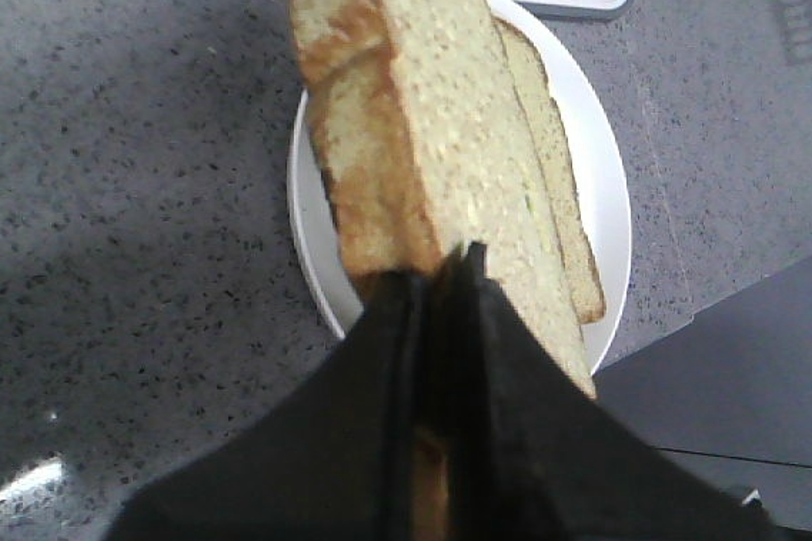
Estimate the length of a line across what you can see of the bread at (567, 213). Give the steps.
Physical size ≈ 13.8 cm
Edges: (517, 28), (597, 320)
Apparent size = √((597 − 517)² + (320 − 28)²) = 303 px
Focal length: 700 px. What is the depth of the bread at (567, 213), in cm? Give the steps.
Depth = focal length × physical size ÷ apparent size = 700 × 13.8 ÷ 303 = 31.9 cm
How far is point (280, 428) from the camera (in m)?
0.072
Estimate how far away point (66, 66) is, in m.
0.214
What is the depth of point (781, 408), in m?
1.079
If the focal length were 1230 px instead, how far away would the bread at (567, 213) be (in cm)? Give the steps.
Depth = focal length × physical size ÷ apparent size = 1230 × 13.8 ÷ 303 = 56.0 cm
